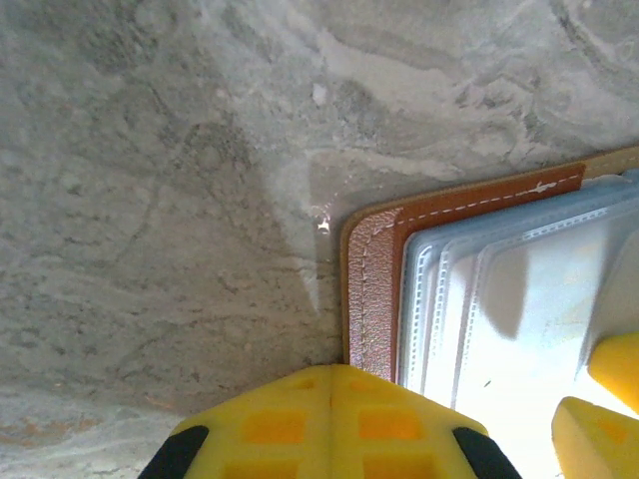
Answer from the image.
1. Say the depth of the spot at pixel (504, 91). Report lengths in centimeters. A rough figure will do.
Its depth is about 7 centimeters.
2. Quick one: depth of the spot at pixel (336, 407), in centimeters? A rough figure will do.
7 centimeters or so.
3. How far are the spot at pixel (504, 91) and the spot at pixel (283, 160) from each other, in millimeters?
I'd say 44 millimeters.
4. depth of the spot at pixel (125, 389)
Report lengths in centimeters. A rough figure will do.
Somewhere near 7 centimeters.
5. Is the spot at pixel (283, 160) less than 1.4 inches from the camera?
Nope.
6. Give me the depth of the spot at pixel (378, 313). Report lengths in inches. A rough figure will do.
Roughly 3 inches from the viewpoint.
